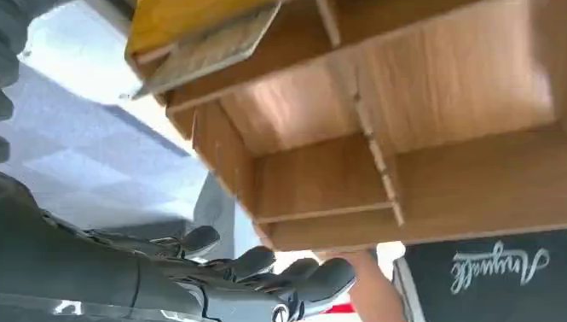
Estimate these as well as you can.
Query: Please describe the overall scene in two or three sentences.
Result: A dark robotic hand reaches in from the left beside a wooden unit divided into compartments, with a thin, flat greyish piece and a yellow surface near the top. A dark board with white cursive writing, which appears upside down, is at the lower right. A pale floor with a checked pattern is visible on the left.
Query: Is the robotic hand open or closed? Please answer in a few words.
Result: Open, with fingers extended.
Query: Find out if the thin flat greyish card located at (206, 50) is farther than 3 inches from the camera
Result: yes
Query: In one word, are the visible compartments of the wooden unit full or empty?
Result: Empty
